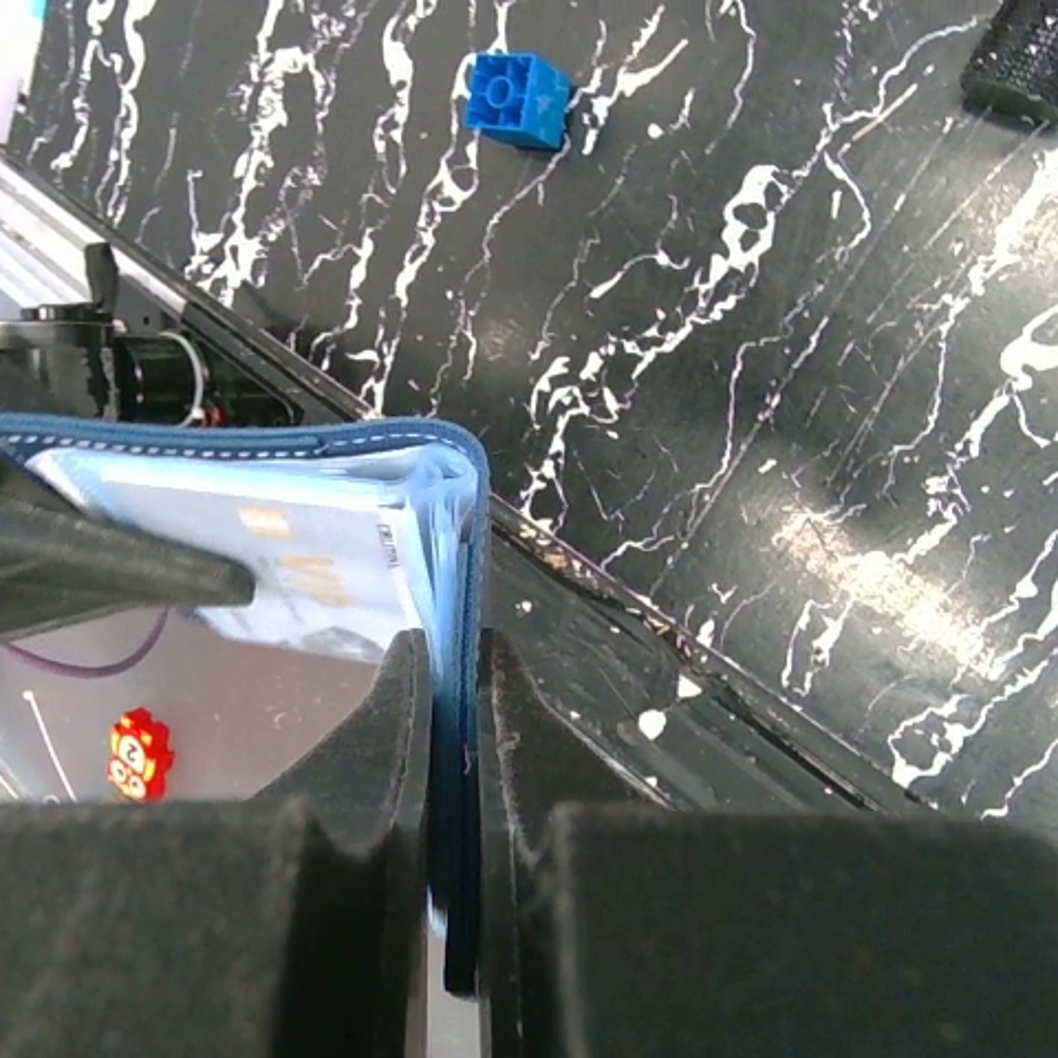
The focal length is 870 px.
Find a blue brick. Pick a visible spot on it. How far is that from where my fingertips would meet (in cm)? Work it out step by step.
Where the fingertips would meet: pixel (459, 653), depth ≈ 14.9 cm
Blue brick: pixel (519, 100), depth ≈ 39.3 cm
Ahead = object depth - fingertip depth = 39.3 - 14.9 = 24.4 cm
Right of the fingertips ≈ 2.5 cm
Down from the fingertips ≈ -22.0 cm
Straight-line distance = √(ahead² + right² + down²) = √(24.4² + 2.5² + (-22.0)²) = 32.9 cm
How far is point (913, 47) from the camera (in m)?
0.340
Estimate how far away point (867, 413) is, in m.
0.369
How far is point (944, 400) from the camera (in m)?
0.353
